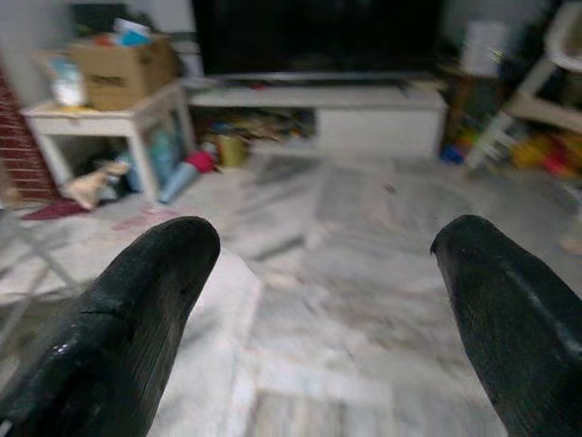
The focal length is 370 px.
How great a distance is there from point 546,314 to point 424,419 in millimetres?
882

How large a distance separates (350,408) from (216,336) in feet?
1.251

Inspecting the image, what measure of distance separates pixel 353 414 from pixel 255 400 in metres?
0.222

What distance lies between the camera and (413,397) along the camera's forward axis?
0.827m

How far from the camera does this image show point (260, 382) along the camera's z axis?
86.6 cm

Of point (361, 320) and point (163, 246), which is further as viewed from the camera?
point (361, 320)

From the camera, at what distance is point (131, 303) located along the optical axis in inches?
2.42

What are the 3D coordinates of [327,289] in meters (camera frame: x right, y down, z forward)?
(0.113, 0.219, 1.085)

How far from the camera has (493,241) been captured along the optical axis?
0.262 feet

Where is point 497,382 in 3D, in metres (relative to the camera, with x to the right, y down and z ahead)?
(0.041, 0.033, 0.072)

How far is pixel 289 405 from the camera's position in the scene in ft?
2.700

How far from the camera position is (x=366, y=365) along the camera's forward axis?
0.888 metres

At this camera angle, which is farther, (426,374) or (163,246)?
(426,374)

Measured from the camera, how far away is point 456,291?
0.087m

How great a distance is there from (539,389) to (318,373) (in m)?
0.888

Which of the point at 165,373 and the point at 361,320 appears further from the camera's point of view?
the point at 361,320

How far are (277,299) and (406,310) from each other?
14.18 inches

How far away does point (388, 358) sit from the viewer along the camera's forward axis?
0.899m

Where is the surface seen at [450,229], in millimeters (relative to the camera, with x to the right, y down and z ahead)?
(41, 4, 94)

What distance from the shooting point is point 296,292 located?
1079 millimetres
